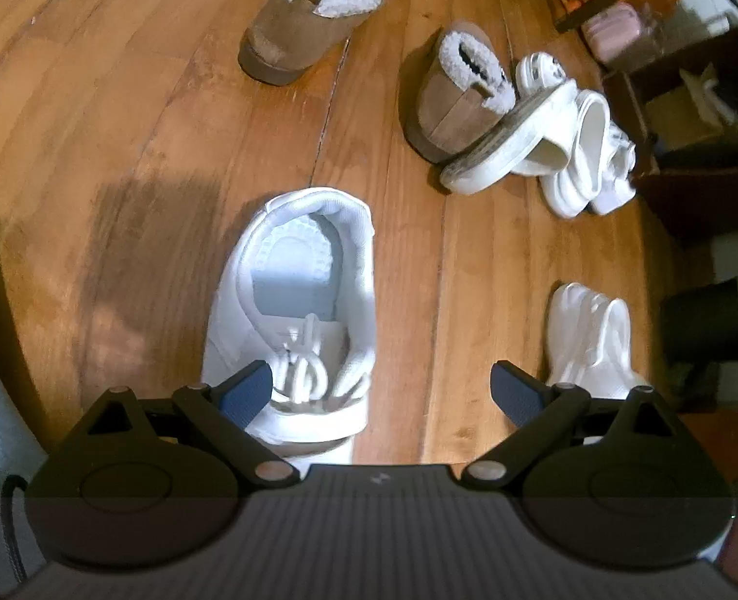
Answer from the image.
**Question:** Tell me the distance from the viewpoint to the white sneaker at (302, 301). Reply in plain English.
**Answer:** The depth is 23.6 cm.

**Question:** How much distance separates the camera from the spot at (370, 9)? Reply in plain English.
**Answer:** Approximately 23.2 cm.

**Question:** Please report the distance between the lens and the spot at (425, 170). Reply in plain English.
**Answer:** The spot at (425, 170) sits about 32.5 cm away.

